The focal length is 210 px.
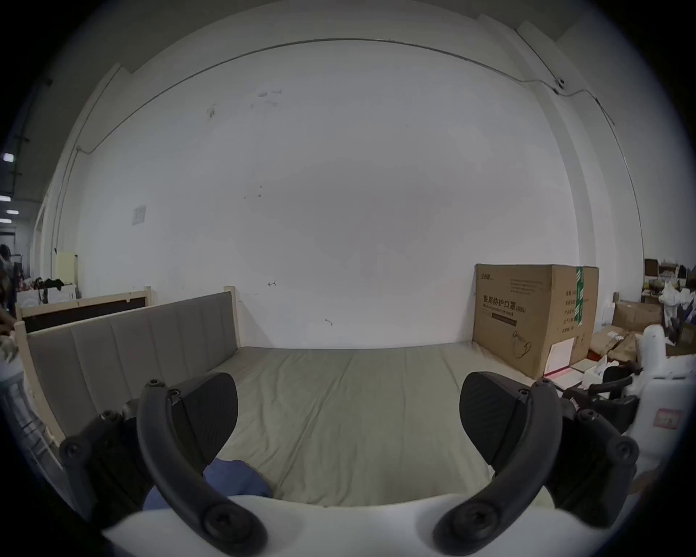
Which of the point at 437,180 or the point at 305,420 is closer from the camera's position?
the point at 305,420

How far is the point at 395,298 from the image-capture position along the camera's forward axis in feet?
3.800

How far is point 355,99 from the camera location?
108.6cm

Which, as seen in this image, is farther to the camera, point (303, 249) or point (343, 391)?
point (303, 249)

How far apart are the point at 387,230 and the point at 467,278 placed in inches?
22.79

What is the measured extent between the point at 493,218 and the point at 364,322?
1075 millimetres

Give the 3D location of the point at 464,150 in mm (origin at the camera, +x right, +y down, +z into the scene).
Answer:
(794, -879, 1083)

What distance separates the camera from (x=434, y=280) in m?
1.149

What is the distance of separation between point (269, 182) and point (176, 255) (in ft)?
2.888

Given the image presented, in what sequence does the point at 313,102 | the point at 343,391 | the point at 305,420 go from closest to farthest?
the point at 305,420, the point at 343,391, the point at 313,102

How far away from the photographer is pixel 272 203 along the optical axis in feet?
3.741

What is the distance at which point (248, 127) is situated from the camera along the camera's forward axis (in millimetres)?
1110

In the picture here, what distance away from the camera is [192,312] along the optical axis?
2.436ft

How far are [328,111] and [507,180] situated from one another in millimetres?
1346

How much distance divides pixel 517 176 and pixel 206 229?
226.8 cm

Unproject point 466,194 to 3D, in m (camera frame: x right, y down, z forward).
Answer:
(0.753, -0.538, 1.105)

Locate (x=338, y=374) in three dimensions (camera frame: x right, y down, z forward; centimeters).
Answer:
(-4.3, 42.2, 85.8)

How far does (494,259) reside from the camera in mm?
1125

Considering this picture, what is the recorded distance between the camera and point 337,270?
3.792ft

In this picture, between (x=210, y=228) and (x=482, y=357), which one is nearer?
(x=482, y=357)

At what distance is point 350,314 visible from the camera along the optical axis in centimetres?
116.6

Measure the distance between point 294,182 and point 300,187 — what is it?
5.5 centimetres

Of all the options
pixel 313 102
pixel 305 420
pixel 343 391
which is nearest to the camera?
pixel 305 420
